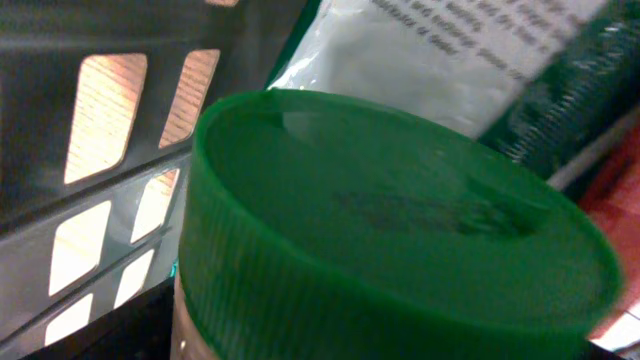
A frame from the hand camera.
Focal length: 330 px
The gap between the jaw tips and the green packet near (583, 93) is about 3.3 in.
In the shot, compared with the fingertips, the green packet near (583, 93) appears higher.
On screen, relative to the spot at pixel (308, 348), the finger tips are higher.
